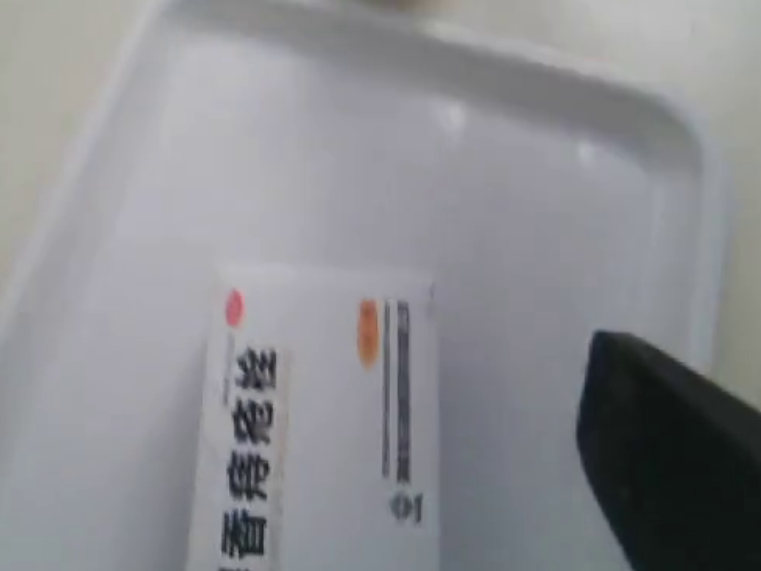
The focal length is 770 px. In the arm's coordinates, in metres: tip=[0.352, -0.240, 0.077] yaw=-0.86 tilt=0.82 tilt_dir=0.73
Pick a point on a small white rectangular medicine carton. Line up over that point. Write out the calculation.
Small white rectangular medicine carton: pixel (317, 431)
Where the gripper would land: (294, 433)
Offset right in the picture ≈ 0.005 m
Offset up in the picture ≈ 0.001 m
Picture right, in the arm's axes = (cos(yaw), sin(yaw)) = (cos(-0.86), sin(-0.86)) = (0.652, -0.758)
Picture up, in the arm's axes = (-sin(yaw), cos(yaw)) = (0.758, 0.652)
Move = offset right · picture right + offset up · picture up = 0.005 · (0.652, -0.758) + 0.001 · (0.758, 0.652) = (0.004, -0.003) m
New position = tip + move = (0.352, -0.240) + (0.004, -0.003) = (0.356, -0.243) m
Distance to move = √(0.004² + (-0.003)²) = 0.005 m
Already lined up (within 0.02 m)? 0.005 < 0.02, so yes
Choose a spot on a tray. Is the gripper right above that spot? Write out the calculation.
Tray: pixel (660, 197)
Where the gripper would land: (294, 433)
Offset right in the picture ≈ 0.110 m
Offset up in the picture ≈ 0.076 m
Picture right, in the arm's axes = (cos(yaw), sin(yaw)) = (cos(-0.86), sin(-0.86)) = (0.652, -0.758)
Picture up, in the arm's axes = (-sin(yaw), cos(yaw)) = (0.758, 0.652)
Move = offset right · picture right + offset up · picture up = 0.110 · (0.652, -0.758) + 0.076 · (0.758, 0.652) = (0.129, -0.034) m
New position = tip + move = (0.352, -0.240) + (0.129, -0.034) = (0.481, -0.274) m
Distance to move = √(0.129² + (-0.034)²) = 0.133 m
Lined up (within 0.02 m)? 0.133 ≥ 0.02, so no
